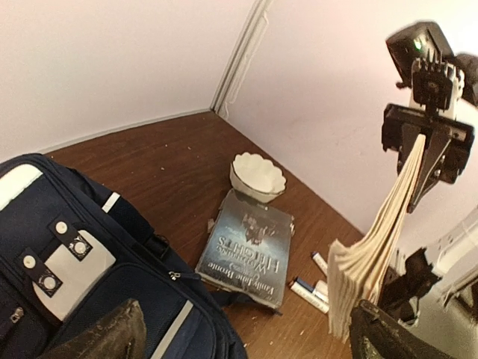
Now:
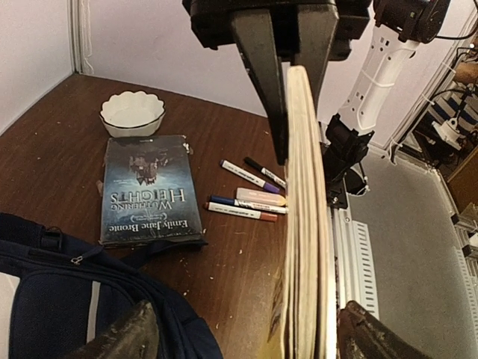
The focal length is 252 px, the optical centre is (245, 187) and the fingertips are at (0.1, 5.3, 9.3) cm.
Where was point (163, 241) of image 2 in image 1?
[247, 296]
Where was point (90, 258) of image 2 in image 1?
[186, 279]
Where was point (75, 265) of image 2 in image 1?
[171, 278]
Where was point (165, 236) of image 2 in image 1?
[250, 293]
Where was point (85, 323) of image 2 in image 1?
[165, 329]
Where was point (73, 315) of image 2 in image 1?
[155, 317]
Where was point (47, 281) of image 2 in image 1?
[141, 277]
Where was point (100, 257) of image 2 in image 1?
[195, 283]
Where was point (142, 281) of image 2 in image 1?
[223, 320]
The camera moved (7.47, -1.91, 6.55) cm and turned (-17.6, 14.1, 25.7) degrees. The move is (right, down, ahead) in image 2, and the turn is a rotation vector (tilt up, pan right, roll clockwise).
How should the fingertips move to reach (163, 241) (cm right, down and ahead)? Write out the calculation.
Same point in image 1: (247, 296)
Lens distortion: too large to triangulate
Depth ≈ 33.3 cm
Right of the camera ≈ -11.4 cm
Down from the camera ≈ 7.5 cm
Offset = (right, down, depth) - fingertips = (-11.4, 7.5, 33.3) - (0.1, 5.3, 9.3) = (-11.5, 2.2, 24.0) cm
Is that point where the fingertips would close? no
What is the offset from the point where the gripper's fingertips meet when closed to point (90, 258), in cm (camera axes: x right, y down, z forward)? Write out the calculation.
Same point in image 1: (186, 279)
Lens distortion: too large to triangulate
Depth ≈ 26.4 cm
Right of the camera ≈ -19.2 cm
Down from the camera ≈ 8.8 cm
Offset = (right, down, depth) - fingertips = (-19.2, 8.8, 26.4) - (0.1, 5.3, 9.3) = (-19.3, 3.5, 17.1) cm
Is that point where the fingertips would close? no
